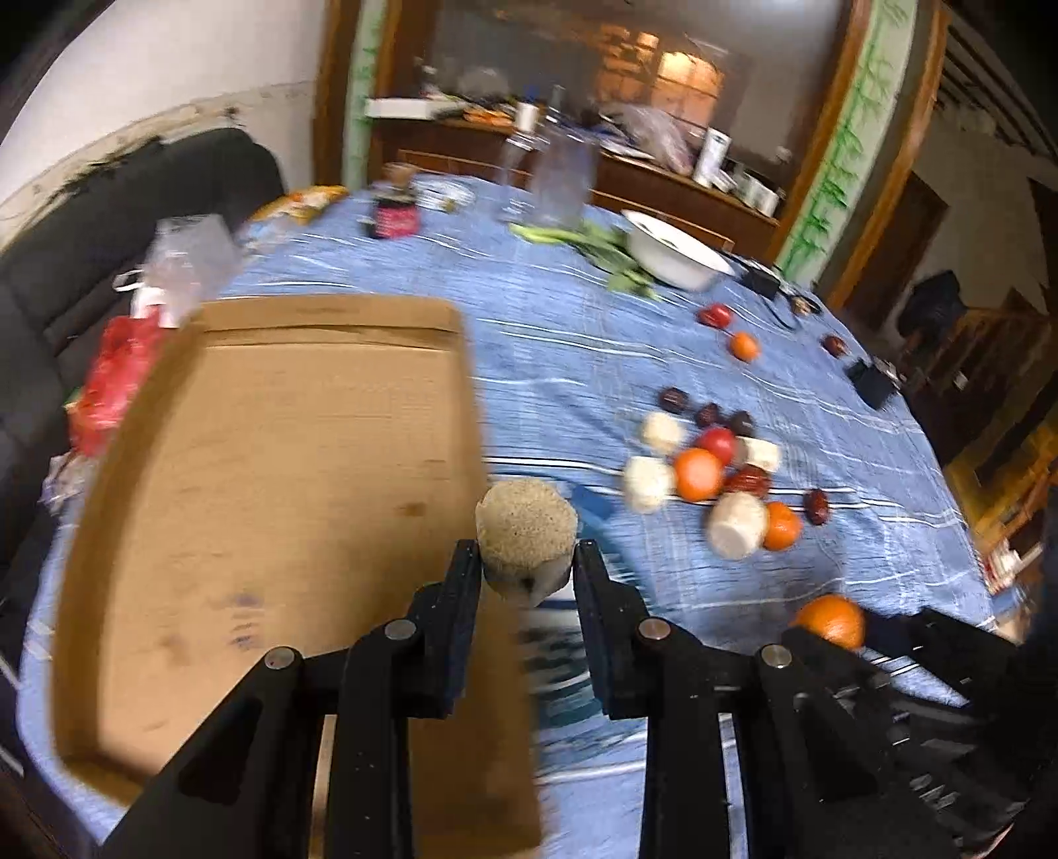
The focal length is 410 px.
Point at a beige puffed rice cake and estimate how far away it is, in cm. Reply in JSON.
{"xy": [526, 539], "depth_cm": 11.3}
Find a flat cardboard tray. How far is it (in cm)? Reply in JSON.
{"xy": [278, 489], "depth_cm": 18.3}
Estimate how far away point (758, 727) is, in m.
0.053
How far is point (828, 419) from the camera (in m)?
0.357
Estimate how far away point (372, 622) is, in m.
0.156
